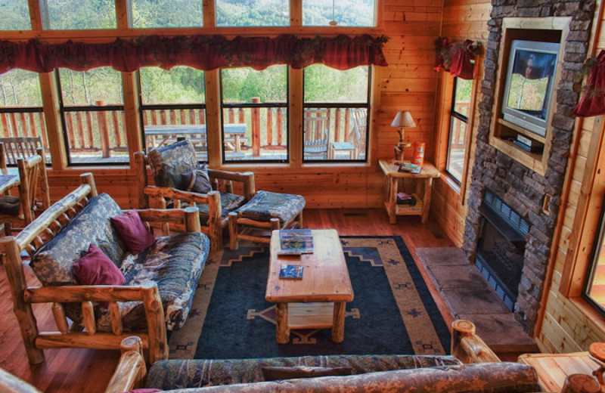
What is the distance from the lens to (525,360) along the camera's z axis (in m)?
2.64

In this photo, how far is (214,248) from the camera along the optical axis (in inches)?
194

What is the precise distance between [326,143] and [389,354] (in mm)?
3089

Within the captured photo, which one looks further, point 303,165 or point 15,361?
point 303,165

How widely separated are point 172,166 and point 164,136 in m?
1.08

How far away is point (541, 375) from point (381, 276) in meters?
2.02

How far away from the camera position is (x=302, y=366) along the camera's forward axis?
8.04ft

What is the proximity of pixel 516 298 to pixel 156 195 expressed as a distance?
3.27 metres

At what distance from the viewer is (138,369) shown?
2404 mm

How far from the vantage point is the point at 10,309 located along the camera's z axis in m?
3.96

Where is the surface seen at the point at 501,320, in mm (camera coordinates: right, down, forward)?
(1478, 917, 3756)

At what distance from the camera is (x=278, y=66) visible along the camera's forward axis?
569 cm

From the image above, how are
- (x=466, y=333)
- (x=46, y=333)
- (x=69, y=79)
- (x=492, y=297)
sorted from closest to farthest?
(x=466, y=333) → (x=46, y=333) → (x=492, y=297) → (x=69, y=79)

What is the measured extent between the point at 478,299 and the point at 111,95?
174 inches

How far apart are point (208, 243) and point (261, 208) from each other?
847mm

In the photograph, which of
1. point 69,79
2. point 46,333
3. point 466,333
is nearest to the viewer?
point 466,333

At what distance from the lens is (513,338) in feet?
11.6

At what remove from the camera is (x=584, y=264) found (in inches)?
122

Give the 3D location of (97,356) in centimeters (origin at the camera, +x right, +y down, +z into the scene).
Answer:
(-140, 109, 345)

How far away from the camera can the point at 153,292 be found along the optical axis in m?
3.04

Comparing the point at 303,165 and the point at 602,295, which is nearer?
the point at 602,295

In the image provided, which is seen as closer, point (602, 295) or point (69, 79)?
point (602, 295)

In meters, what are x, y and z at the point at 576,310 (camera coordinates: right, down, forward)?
(1.66, 0.69, 3.06)
